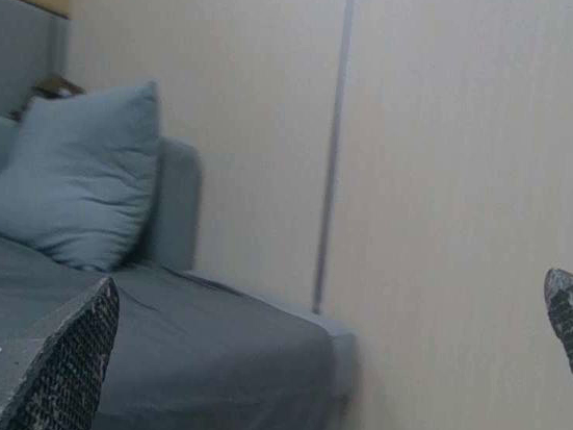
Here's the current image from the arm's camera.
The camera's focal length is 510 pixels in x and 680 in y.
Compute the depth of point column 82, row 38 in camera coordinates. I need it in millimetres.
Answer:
1799 millimetres
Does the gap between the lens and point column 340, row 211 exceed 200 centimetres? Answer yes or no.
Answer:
no
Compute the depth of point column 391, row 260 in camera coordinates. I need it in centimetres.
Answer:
106.3 centimetres
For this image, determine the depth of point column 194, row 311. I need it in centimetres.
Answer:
98.6 centimetres
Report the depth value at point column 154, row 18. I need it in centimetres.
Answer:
153.6 centimetres
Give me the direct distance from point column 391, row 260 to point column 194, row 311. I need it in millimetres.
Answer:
415 millimetres
